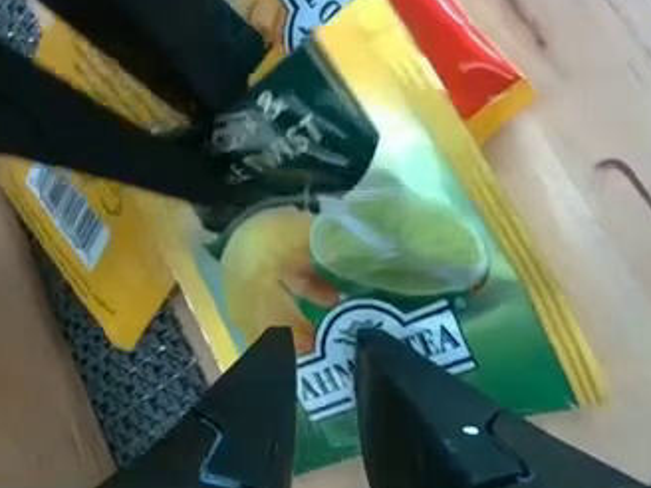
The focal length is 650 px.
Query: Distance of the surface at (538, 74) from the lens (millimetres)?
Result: 102
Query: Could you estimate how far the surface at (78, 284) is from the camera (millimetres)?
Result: 134
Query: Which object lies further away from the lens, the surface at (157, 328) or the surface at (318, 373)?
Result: surface at (157, 328)
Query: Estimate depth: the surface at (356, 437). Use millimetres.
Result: 107
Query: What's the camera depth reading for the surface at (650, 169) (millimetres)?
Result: 96
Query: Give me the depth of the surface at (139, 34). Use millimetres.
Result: 94
